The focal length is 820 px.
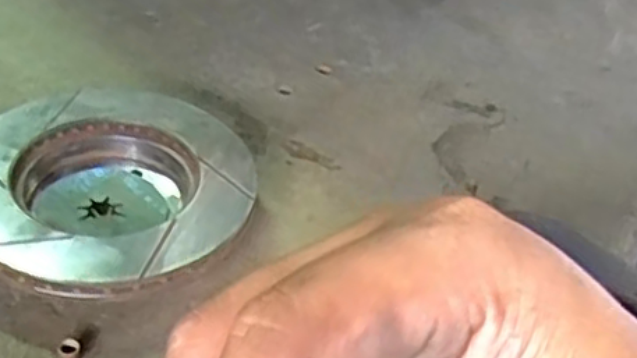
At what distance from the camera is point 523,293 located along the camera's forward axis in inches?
5.67

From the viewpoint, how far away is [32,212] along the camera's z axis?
0.693 metres

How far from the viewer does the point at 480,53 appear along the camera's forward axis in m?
1.045

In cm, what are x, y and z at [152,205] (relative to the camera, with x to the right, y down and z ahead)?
(-14.8, 2.4, 73.0)

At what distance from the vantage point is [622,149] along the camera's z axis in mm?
908

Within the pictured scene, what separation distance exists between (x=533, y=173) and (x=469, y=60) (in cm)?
21.0

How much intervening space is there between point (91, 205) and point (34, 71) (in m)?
0.246

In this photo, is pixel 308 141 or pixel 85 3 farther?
pixel 85 3

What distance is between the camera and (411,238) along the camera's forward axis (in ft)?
0.469

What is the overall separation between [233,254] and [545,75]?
503 millimetres

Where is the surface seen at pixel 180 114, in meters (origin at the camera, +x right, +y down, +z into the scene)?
(-0.132, -0.061, 0.779)

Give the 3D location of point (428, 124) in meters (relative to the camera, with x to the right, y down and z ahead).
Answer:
(0.121, -0.060, 0.909)

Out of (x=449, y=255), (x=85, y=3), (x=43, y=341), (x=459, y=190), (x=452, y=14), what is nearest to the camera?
(x=449, y=255)

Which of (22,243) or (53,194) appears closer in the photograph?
(22,243)

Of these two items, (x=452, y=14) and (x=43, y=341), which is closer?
(x=43, y=341)

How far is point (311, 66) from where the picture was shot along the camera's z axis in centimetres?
97.6

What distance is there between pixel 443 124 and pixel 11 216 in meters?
0.474

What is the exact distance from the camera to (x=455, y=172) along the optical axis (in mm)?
852

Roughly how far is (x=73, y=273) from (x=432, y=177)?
0.381m

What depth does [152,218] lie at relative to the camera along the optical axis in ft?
2.360

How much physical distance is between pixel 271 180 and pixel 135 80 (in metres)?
0.211

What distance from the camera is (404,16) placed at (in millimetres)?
1095

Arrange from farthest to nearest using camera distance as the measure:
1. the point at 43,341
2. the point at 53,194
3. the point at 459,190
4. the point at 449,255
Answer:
the point at 459,190 > the point at 53,194 > the point at 43,341 > the point at 449,255
